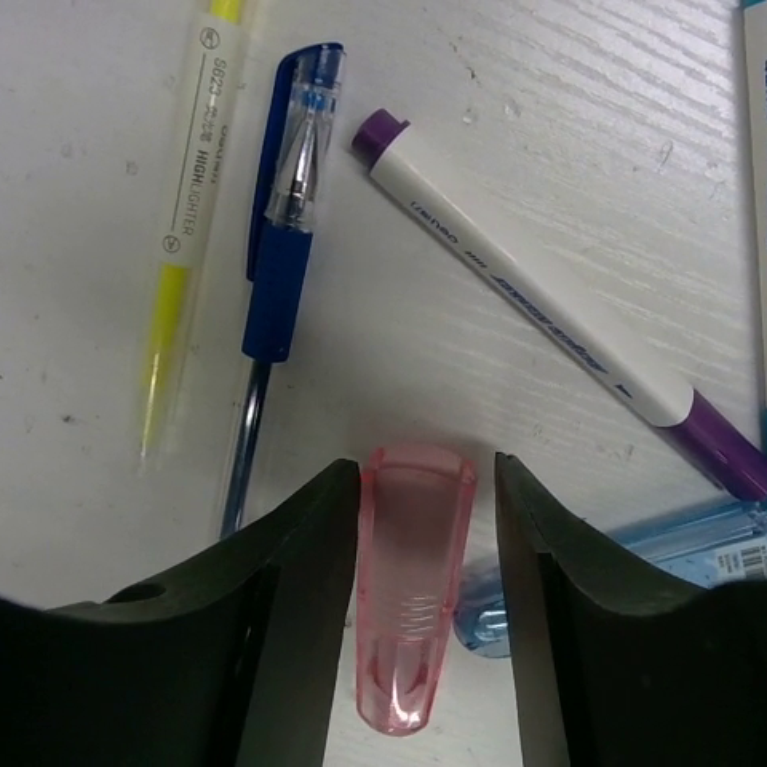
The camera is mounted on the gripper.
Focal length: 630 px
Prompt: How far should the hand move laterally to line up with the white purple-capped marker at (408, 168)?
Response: 0.3 cm to the left

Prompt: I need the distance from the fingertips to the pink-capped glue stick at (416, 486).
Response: 0.5 cm

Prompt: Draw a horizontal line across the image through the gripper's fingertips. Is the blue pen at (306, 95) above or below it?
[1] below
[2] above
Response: 2

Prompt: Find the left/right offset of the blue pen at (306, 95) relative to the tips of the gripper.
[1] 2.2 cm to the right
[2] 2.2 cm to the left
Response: 2

